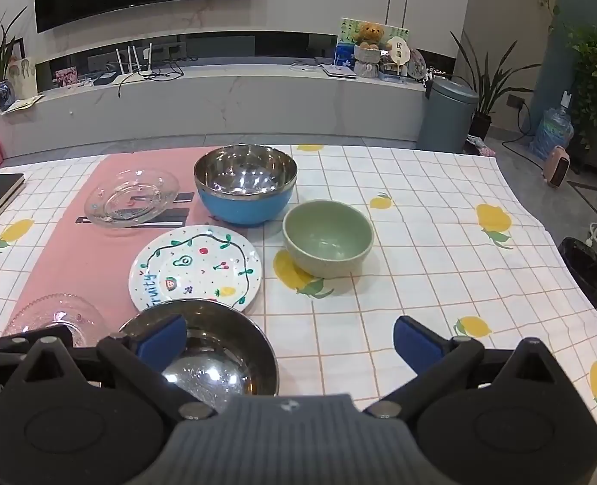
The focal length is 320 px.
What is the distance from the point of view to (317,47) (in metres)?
1.54

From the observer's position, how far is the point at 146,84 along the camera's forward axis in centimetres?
126.9

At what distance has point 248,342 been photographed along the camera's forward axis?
22.7cm

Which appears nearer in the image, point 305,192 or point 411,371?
point 411,371

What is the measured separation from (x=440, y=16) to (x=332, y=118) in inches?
36.65

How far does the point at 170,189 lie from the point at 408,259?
35.4 centimetres

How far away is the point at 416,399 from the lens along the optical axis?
0.06 m

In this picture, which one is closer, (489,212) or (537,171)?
(489,212)

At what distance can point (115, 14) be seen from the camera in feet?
3.81

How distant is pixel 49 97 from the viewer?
121.3 centimetres

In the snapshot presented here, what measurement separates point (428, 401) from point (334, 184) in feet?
1.52

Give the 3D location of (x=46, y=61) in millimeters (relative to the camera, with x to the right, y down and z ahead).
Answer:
(-1478, -1070, 1222)

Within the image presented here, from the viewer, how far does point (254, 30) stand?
4.550ft

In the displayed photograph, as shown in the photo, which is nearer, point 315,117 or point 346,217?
point 346,217

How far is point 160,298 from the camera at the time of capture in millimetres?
313

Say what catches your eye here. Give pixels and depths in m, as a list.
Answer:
- painted fruit plate (195,267): 0.349 m
- blue steel bowl (246,186): 0.416 m
- green bowl (327,237): 0.384 m
- checked lemon cloth (446,252): 0.411 m

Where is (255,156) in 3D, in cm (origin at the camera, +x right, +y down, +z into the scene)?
(-5.9, -11.8, 42.8)

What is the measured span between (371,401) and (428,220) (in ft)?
0.97
